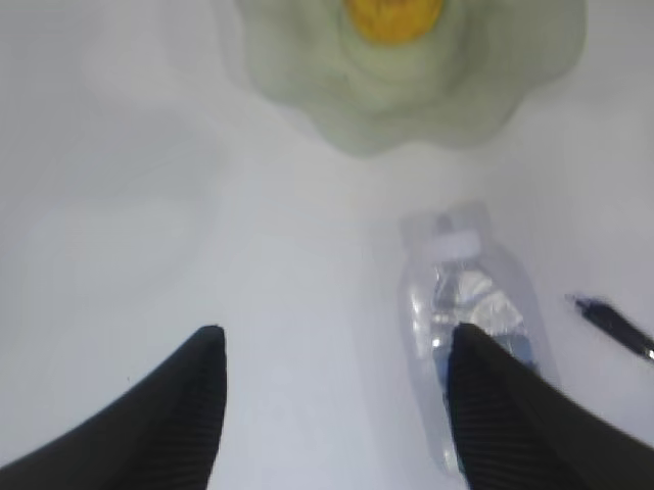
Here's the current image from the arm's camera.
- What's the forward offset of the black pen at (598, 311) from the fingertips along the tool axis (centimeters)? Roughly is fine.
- Approximately 19 cm.
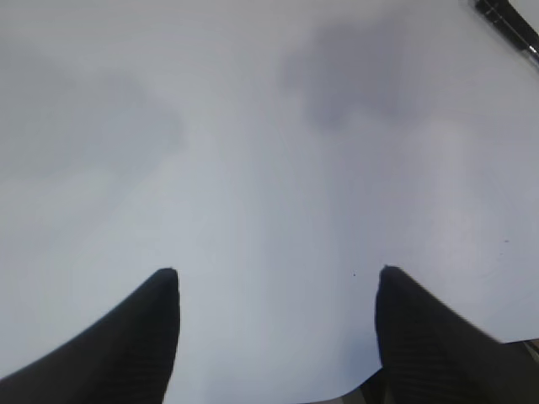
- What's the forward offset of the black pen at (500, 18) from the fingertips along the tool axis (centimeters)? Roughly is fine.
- Approximately 19 cm.
